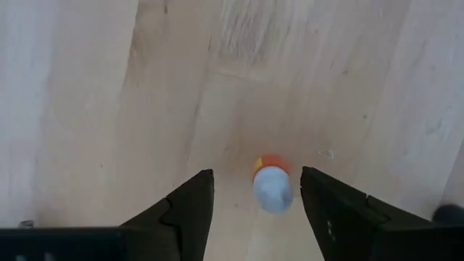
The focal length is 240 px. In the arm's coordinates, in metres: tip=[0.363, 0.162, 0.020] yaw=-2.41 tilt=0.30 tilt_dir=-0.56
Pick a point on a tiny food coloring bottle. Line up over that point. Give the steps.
Tiny food coloring bottle: pixel (272, 186)
Spot straight below the gripper: (255, 173)
Gap right in the image ≈ 0.006 m
Gap up in the image ≈ -0.001 m
Image right, in the arm's axes = (cos(yaw), sin(yaw)) = (cos(-2.41), sin(-2.41)) = (-0.744, -0.668)
Image up, in the arm's axes = (-sin(yaw), cos(yaw)) = (0.668, -0.744)
Move = gap right × image right + gap up × image up = 0.006 × (-0.744, -0.668) + (-0.001) × (0.668, -0.744) = (-0.005, -0.003) m
New position = tip + move = (0.363, 0.162) + (-0.005, -0.003) = (0.358, 0.159) m
Length of the move = √((-0.005)² + (-0.003)²) = 0.006 m
Lined up before moving (within 0.02 m)? 0.006 < 0.02, so yes
